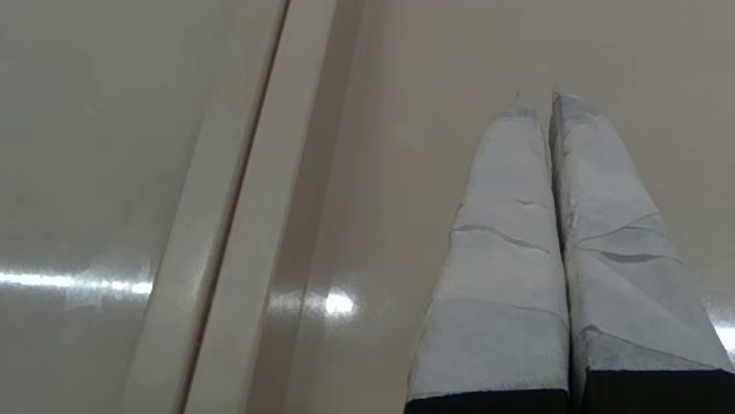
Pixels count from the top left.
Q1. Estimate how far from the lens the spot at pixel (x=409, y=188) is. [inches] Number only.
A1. 9.3

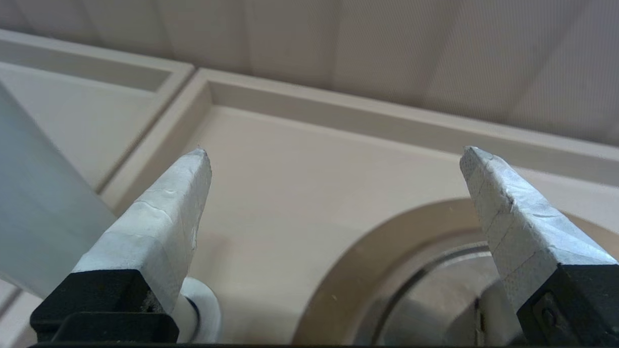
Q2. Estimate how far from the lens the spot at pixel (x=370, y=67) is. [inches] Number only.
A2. 11.2

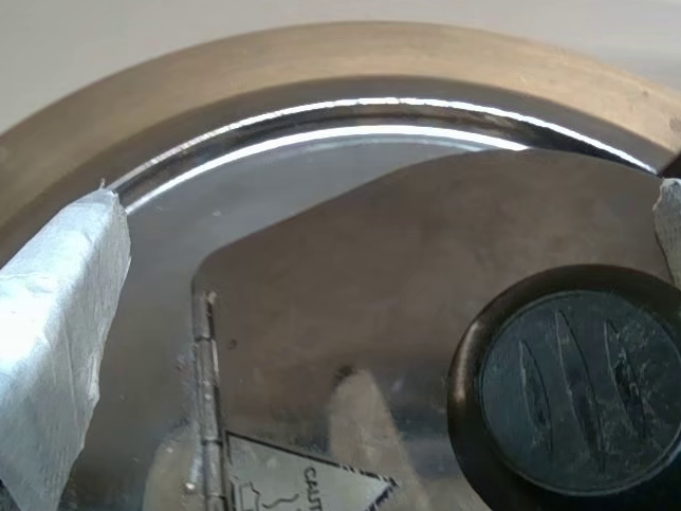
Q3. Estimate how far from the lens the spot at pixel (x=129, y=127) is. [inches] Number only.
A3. 7.5

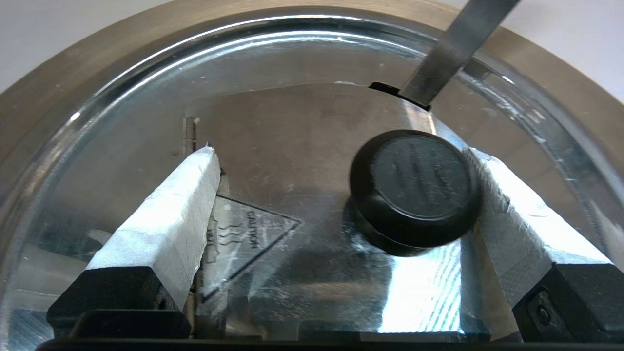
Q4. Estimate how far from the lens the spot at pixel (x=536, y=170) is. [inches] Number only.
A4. 5.2

